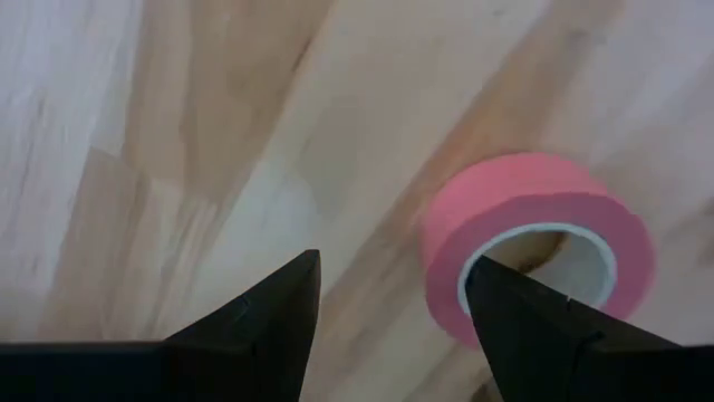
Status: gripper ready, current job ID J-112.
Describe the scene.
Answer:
A roll of pink tape with a white core sits on a light wooden surface with visible grain. Two black gripper fingers reach in from the bottom of the view, and the right one overlaps the roll.
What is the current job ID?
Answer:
J-112
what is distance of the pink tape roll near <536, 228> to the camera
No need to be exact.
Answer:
9 cm.
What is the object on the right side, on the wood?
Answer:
It is a roll of pink tape.
